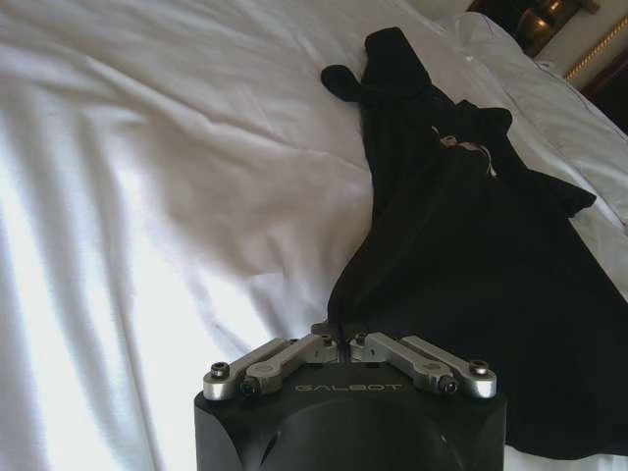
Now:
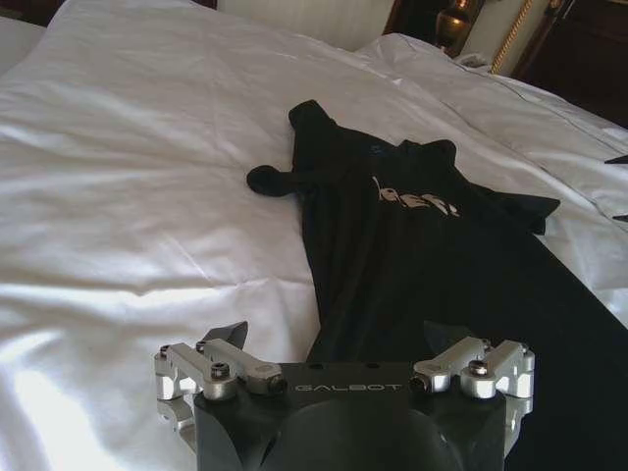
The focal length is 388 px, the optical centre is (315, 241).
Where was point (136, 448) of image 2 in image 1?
[195, 228]
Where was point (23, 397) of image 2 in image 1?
[109, 153]
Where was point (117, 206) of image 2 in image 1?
[204, 48]
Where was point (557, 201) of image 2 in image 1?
[593, 198]
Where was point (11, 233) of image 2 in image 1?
[110, 31]
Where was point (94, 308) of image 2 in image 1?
[174, 115]
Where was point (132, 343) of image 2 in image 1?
[202, 155]
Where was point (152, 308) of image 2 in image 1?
[223, 136]
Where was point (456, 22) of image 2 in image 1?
[541, 23]
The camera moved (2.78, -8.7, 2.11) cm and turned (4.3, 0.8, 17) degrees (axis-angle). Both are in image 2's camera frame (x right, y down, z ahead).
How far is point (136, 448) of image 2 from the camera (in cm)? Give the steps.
Match in image 1: (195, 228)
Lens distortion: small
Without the rotation = (195, 228) rotated by (-4.3, -0.8, -17) degrees = (194, 293)
Disparity in y = 293 - 448 = -155 px
Pixels from centre = 293 - 241 = 52 px
Depth = (focal length · move down - pixels from centre · move ahead) / disparity = (388 · (-8.7) - 52 · 2.11) / (-155) = (-3375.6 - 109.72) / (-155) = -3485.32 / (-155) = 22.5 cm
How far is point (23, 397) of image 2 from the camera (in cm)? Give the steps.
Match in image 1: (109, 153)
Lens distortion: small
Without the rotation = (109, 153) rotated by (-4.3, -0.8, -17) degrees = (91, 247)
Disparity in y = 247 - 397 = -150 px
Pixels from centre = 247 - 241 = 6 px
Depth = (focal length · move down - pixels from centre · move ahead) / disparity = (388 · (-8.7) - 6 · 2.11) / (-150) = (-3375.6 - 12.66) / (-150) = -3388.26 / (-150) = 22.6 cm
